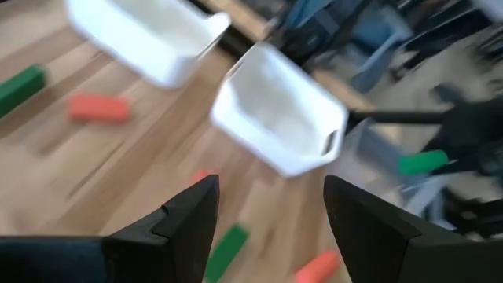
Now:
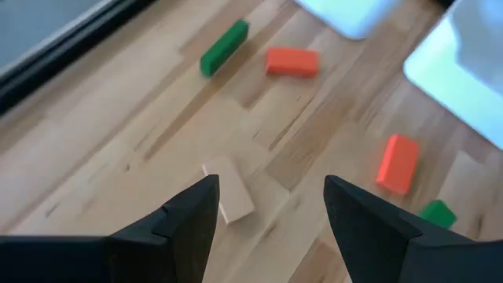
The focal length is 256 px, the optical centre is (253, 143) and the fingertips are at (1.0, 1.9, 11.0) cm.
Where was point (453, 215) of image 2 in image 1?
[245, 233]
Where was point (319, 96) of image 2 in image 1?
[129, 141]
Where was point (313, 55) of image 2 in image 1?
[122, 103]
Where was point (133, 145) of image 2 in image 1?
out of view
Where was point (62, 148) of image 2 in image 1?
out of view
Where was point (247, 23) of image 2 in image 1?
[45, 70]
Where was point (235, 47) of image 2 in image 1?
[29, 94]
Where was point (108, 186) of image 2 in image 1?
out of view
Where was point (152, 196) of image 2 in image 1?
out of view
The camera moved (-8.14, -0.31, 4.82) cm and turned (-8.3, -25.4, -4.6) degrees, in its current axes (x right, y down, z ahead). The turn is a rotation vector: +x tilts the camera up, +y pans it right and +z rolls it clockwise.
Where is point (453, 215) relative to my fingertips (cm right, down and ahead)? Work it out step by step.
In image 1: (245, 233)
Lens distortion: small
With the camera's turn undone = (245, 233) rotated by (8.3, 25.4, 4.6) degrees = (356, 202)
Shift in x = 356 - 453 = -97 px
Pixels from centre = 356 - 253 = 103 px
Depth = (focal length * move right - pixels from centre * move ahead) / shift = (256 * (-8.14) - 103 * 4.82) / (-97) = (-2083.84 - 496.46) / (-97) = -2580.3 / (-97) = 26.6 cm
Right of the camera: about 21.1 cm
Down from the camera: about 7.5 cm
Offset = (right, down, depth) - fingertips = (21.1, 7.5, 26.6) - (1.0, 1.9, 11.0) = (20.1, 5.6, 15.6) cm
Between the fingers? no
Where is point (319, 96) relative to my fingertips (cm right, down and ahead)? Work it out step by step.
In image 1: (129, 141)
Lens distortion: small
With the camera's turn undone = (129, 141) rotated by (8.3, 25.4, 4.6) degrees = (252, 100)
Shift in x = 252 - 319 = -67 px
Pixels from centre = 252 - 253 = -1 px
Depth = (focal length * move right - pixels from centre * move ahead) / shift = (256 * (-8.14) - (-1) * 4.82) / (-67) = (-2083.84 - (-4.82)) / (-67) = -2079.02 / (-67) = 31.0 cm
Right of the camera: about 8.1 cm
Down from the camera: about -5.8 cm
Offset = (right, down, depth) - fingertips = (8.1, -5.8, 31.0) - (1.0, 1.9, 11.0) = (7.1, -7.7, 20.0) cm
Between the fingers? no
